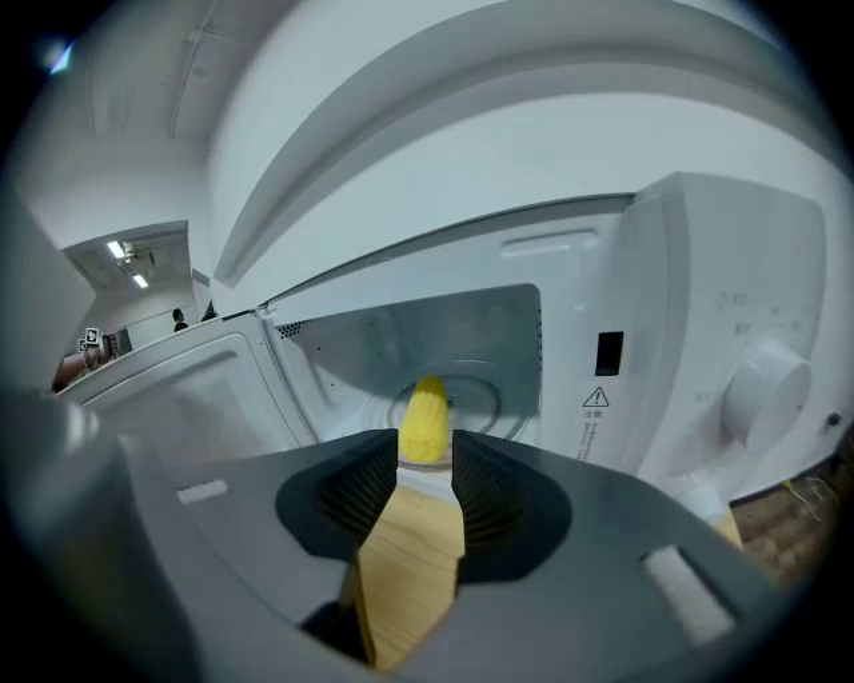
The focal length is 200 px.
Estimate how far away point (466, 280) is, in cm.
9.5
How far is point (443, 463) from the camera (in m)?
0.19
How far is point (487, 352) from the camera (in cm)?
37.2
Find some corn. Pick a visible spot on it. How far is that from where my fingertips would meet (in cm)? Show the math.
Where the fingertips would meet: at (413, 432), depth ≈ 10.7 cm
Corn: at (424, 416), depth ≈ 20.6 cm
Forward = object depth − fingertip depth = 20.6 − 10.7 = 9.9 cm
Right of the fingertips ≈ 0.6 cm
Down from the fingertips ≈ 3.2 cm
Distance = √(forward² + right² + down²) = √(9.9² + 0.6² + 3.2²) = 10.4 cm
